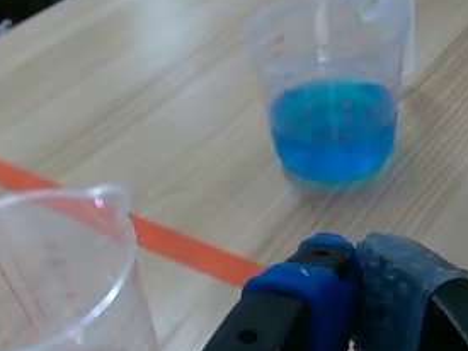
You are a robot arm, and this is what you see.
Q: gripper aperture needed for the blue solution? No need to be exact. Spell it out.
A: seven centimetres
